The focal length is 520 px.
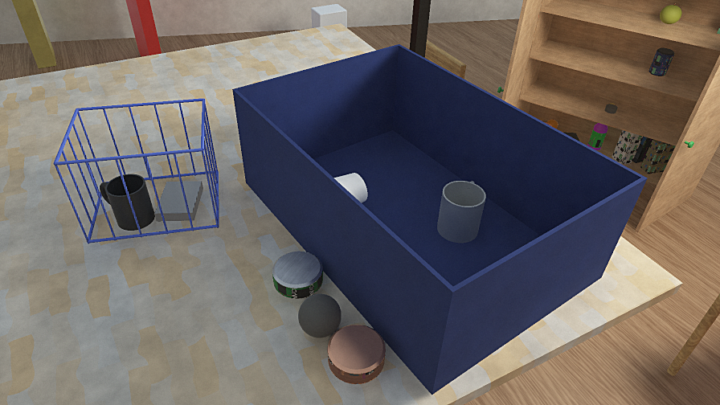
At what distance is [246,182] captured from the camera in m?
1.11

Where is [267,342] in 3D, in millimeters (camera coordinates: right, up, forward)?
(-142, -216, 804)

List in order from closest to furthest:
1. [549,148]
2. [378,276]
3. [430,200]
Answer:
[378,276], [549,148], [430,200]

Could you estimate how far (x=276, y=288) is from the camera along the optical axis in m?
0.88

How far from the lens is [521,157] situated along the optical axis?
97.2 centimetres

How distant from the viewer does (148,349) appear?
0.79 metres

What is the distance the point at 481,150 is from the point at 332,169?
12.81 inches

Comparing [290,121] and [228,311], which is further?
[290,121]

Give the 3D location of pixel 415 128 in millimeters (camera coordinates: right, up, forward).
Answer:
(130, 172, 1210)

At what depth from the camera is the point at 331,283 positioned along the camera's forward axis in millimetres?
901

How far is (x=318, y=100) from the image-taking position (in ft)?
3.62

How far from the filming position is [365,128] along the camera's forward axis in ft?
4.04

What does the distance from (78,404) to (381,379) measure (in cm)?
42.2

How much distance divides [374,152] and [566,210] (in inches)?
18.03

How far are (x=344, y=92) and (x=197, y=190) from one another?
373 millimetres

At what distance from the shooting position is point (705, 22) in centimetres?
231.1

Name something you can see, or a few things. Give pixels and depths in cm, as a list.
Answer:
- ball [319,316]: 77.2 cm
- can [356,353]: 75.1 cm
- box [177,202]: 102.6 cm

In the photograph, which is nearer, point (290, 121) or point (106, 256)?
point (106, 256)
